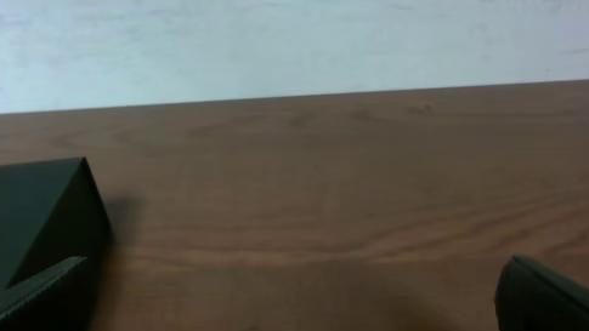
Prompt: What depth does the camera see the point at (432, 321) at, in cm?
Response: About 28.0cm.

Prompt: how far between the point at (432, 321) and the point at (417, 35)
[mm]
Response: About 419mm.

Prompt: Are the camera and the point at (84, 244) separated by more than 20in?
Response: No.

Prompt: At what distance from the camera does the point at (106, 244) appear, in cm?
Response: About 35.5cm.

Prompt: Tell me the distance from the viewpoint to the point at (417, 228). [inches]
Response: About 14.1in.

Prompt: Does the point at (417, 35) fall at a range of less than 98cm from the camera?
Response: Yes.

